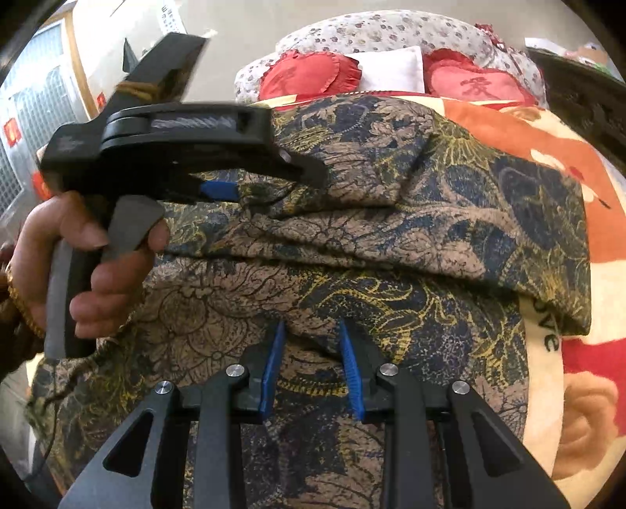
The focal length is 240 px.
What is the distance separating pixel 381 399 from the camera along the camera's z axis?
6.2 cm

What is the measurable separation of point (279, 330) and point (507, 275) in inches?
4.43

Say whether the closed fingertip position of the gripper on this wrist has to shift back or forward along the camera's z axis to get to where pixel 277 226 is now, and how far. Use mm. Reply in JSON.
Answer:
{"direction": "forward", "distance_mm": 40}

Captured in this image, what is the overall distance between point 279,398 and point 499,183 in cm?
17.9

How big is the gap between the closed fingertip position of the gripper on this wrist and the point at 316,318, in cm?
1.0

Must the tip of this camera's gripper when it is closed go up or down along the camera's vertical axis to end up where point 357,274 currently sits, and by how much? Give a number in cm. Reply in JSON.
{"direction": "up", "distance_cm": 3.0}

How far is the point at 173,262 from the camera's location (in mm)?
200

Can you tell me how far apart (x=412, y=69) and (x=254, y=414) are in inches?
35.28

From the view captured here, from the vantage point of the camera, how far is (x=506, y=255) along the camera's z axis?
0.09m

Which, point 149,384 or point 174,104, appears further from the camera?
point 149,384

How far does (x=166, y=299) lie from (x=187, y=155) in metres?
0.12

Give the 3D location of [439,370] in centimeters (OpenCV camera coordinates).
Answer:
(5.6, 4.8, 8.8)

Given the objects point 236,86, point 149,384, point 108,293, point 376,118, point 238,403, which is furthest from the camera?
point 236,86

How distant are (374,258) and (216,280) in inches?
4.19

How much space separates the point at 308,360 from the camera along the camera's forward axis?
0.11 m

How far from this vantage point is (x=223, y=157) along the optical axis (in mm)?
96

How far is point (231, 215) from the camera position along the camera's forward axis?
214mm

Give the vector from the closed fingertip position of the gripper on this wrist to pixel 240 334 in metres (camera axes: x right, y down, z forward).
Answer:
(-0.042, 0.005, 0.000)

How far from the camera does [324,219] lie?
16.1cm

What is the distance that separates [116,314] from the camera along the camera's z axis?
0.333 feet

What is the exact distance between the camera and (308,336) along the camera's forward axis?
117 mm

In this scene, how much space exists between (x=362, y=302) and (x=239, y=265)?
0.09 metres

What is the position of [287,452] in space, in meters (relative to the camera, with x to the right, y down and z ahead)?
(-0.011, 0.085, 0.082)

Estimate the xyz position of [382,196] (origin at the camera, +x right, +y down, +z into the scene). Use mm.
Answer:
(46, -43, 150)

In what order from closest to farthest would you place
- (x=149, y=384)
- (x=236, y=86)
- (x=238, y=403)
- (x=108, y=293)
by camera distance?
(x=238, y=403) → (x=108, y=293) → (x=149, y=384) → (x=236, y=86)

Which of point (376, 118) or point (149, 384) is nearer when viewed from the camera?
point (149, 384)

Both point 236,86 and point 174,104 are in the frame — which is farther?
point 236,86
